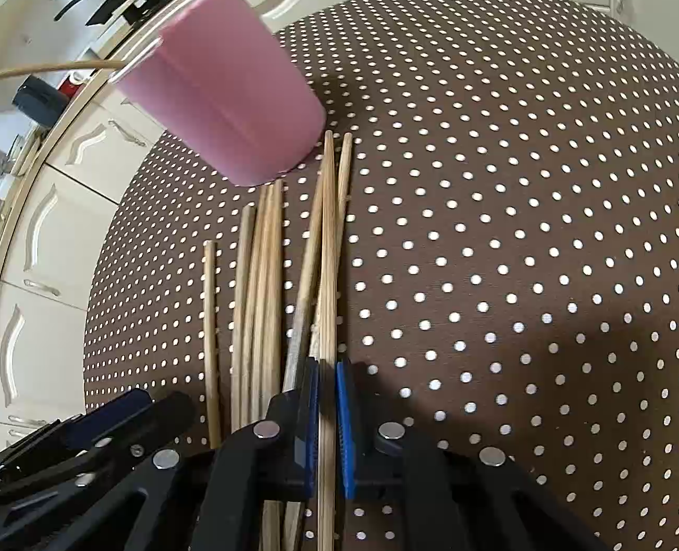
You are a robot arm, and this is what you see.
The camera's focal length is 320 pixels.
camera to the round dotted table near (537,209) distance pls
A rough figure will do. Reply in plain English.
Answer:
The round dotted table near (537,209) sits about 114 mm away.
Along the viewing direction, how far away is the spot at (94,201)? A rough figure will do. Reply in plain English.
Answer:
Looks like 892 mm.
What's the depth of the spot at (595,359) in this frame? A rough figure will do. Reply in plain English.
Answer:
87 mm from the camera.
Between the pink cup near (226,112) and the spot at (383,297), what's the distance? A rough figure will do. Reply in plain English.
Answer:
Somewhere around 112 mm.
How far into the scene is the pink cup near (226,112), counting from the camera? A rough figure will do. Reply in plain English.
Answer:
Depth: 133 mm.
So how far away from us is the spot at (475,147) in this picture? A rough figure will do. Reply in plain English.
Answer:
I'd estimate 134 mm.
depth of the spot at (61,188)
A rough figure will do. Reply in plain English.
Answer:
The spot at (61,188) sits about 758 mm away.
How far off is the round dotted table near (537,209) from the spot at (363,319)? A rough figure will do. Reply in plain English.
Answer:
87 mm or so.
